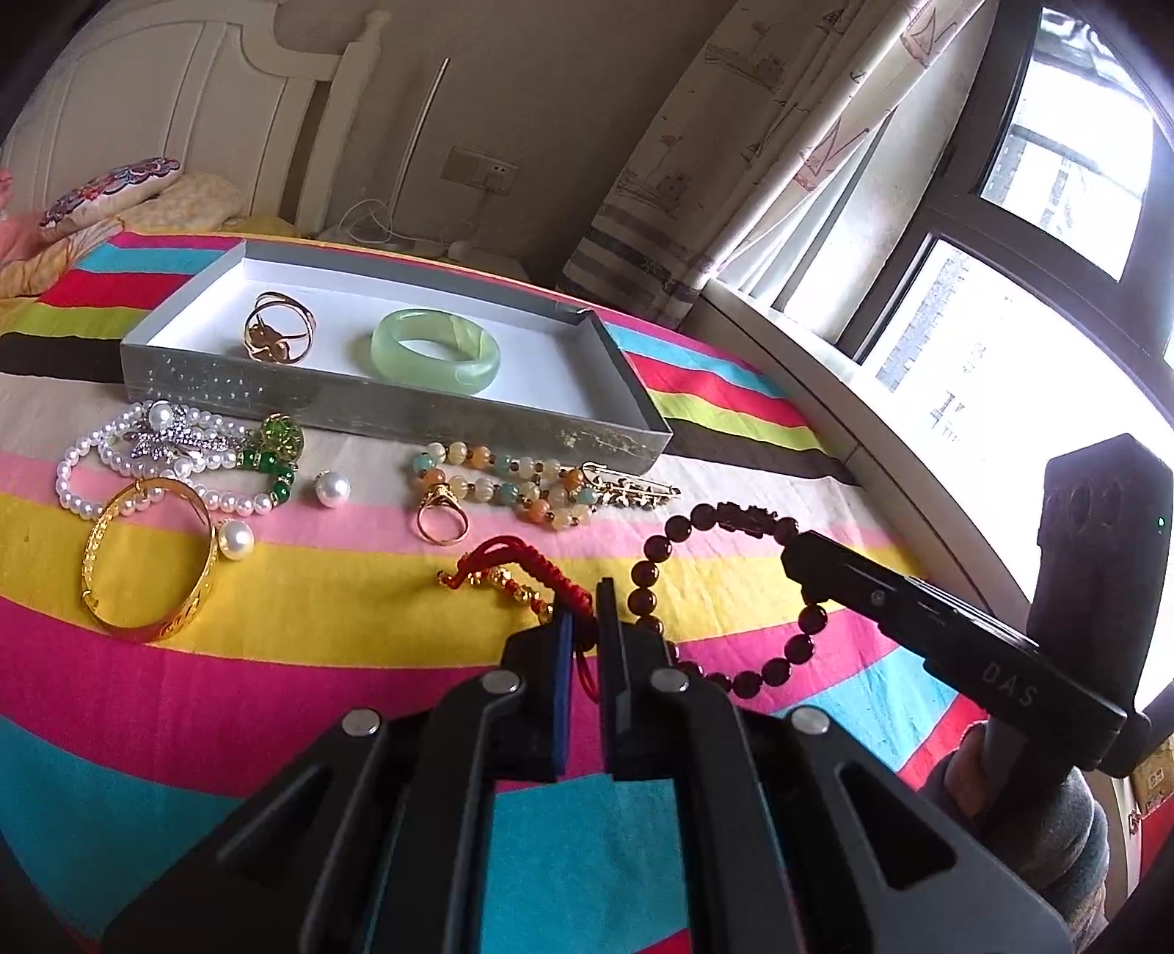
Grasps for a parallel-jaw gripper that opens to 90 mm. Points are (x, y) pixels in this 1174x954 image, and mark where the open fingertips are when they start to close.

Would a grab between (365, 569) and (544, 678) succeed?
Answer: No

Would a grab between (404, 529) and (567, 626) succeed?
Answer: Yes

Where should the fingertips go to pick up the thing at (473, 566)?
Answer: [[448, 536], [525, 619]]

